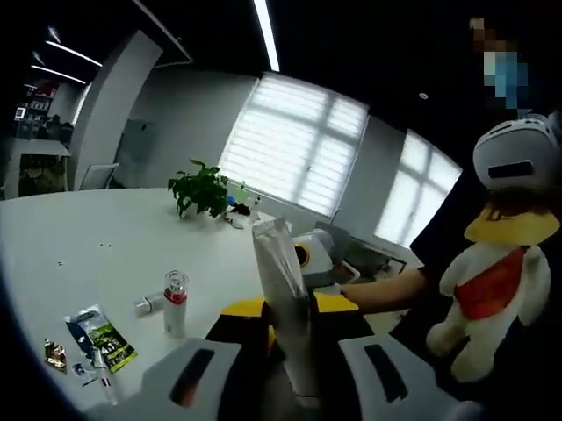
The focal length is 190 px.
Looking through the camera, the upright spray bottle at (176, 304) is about 0.3 m away.
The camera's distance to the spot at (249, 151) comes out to 2.5 m.
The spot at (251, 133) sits 2.5 m from the camera.
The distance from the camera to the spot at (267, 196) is 2.5 m.
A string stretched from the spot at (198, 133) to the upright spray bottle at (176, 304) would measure 2.8 m.
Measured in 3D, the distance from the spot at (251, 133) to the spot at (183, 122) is 1.2 m.
